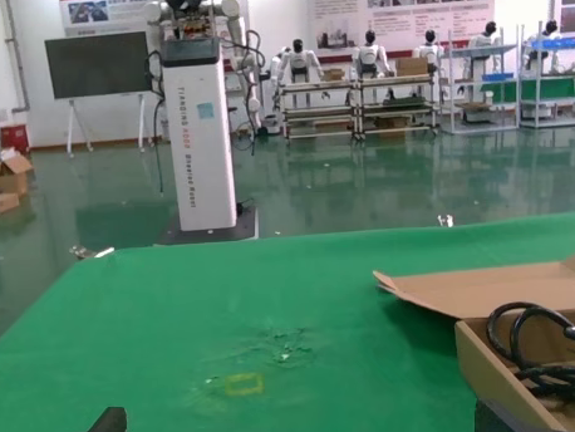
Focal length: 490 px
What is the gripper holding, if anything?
Nothing that can be seen.

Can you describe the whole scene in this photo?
A table covered in green stands in the foreground, with an open cardboard box holding black cable on the right. Behind it is a large room with a shiny green floor, a tall white robot on a dark base and a dark screen on a stand. Along the back are shelves and several humanoid robot upper bodies, with posters on the wall.

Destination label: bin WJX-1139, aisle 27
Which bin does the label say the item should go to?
The label says it should go to bin WJX-1139.

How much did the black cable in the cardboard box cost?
Can't tell from the photo.

Which is nearer to us in this shot, the box at (x=516, y=388) or the point at (x=563, y=38)?
box at (x=516, y=388)

Which object has the greater depth, the point at (x=18, y=423) or the point at (x=167, y=30)?
point at (x=167, y=30)

